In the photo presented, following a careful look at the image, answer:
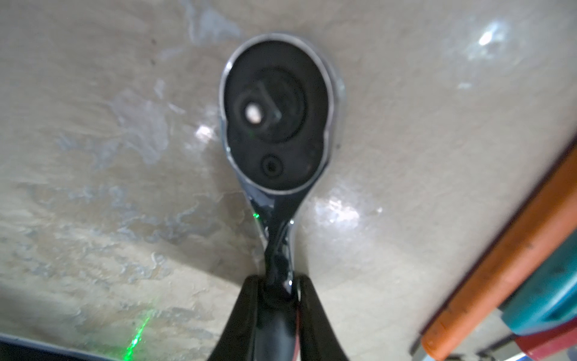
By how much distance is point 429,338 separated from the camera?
0.11 metres

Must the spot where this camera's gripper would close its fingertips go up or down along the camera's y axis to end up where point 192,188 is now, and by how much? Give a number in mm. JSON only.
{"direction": "up", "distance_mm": 46}

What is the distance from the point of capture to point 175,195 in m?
0.07

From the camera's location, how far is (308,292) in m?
0.08

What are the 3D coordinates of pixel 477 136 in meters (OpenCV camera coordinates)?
(0.062, -0.011, 0.062)

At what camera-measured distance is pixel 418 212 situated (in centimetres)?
7.5

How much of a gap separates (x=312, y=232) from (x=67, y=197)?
9.0 cm

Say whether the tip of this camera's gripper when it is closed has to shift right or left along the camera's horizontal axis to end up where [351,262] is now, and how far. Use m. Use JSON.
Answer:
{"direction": "right", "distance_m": 0.033}

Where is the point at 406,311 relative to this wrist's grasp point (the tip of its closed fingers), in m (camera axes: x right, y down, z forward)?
(0.069, 0.017, 0.012)

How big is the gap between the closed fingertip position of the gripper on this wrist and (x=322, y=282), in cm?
2.2

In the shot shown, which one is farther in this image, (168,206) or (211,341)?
(211,341)

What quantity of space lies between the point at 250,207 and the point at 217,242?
2.3cm

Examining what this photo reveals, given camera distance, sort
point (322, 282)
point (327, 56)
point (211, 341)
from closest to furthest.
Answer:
1. point (327, 56)
2. point (322, 282)
3. point (211, 341)

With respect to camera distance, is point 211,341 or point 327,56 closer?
point 327,56

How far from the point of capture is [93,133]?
0.06 metres

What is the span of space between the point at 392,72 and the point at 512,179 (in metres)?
0.06

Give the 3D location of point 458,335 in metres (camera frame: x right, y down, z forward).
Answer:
(0.088, 0.073, 0.097)

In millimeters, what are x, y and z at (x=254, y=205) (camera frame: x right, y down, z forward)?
(-8, 10, 71)

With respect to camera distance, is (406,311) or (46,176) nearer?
(46,176)

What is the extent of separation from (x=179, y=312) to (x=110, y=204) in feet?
0.22

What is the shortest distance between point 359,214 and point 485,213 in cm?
4.7

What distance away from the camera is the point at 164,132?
2.39 inches

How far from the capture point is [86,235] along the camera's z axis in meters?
0.08

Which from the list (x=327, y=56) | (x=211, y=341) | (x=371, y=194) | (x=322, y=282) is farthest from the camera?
(x=211, y=341)

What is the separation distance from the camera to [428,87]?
0.06 m

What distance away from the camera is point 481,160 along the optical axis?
6.5 cm

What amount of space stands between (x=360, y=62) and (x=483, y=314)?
0.12 m
